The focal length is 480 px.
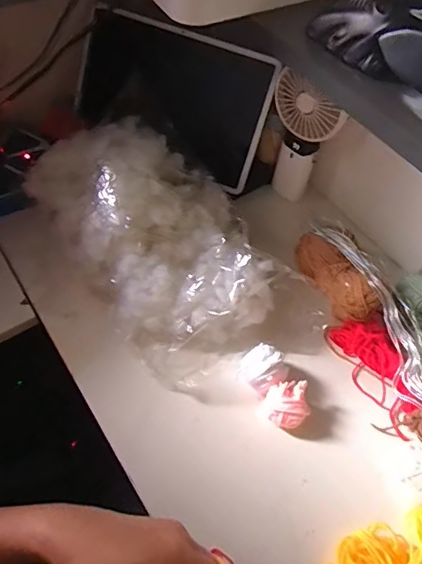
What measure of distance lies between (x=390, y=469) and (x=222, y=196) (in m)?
0.314

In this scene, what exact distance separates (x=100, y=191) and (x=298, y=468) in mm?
319

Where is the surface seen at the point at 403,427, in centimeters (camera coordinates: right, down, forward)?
(18.4, 13.9, 45.7)

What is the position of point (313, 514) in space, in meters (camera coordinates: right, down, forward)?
(0.089, 0.202, 0.419)

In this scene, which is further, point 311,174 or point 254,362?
point 311,174

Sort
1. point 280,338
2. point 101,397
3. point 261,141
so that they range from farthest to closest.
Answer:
point 261,141
point 280,338
point 101,397

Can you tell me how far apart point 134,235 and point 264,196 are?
232mm

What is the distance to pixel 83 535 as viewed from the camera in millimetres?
323

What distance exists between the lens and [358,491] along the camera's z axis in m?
0.428

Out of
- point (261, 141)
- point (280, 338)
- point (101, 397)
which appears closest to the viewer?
point (101, 397)

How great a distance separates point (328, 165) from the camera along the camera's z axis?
1.930 ft

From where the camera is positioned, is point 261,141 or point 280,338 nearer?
point 280,338

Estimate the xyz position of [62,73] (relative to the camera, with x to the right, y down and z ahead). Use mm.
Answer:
(-184, -257, 583)

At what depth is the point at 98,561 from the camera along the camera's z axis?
1.017 ft

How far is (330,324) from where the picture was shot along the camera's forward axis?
1.629 feet

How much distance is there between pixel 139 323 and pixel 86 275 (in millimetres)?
82

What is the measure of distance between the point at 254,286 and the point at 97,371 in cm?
17.3

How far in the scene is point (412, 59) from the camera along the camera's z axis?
1.080ft

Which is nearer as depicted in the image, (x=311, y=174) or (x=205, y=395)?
(x=205, y=395)

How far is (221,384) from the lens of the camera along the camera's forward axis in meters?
0.472

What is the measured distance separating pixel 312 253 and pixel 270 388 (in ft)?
0.538

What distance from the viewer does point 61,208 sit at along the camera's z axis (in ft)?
1.619

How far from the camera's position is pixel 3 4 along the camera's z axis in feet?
1.361
